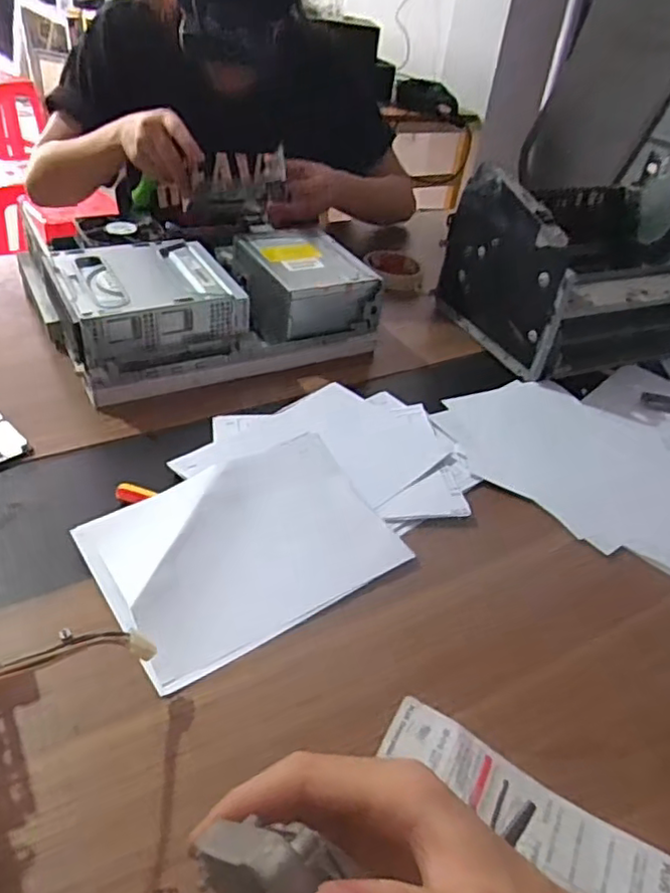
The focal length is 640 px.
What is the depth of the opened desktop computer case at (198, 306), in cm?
72.3
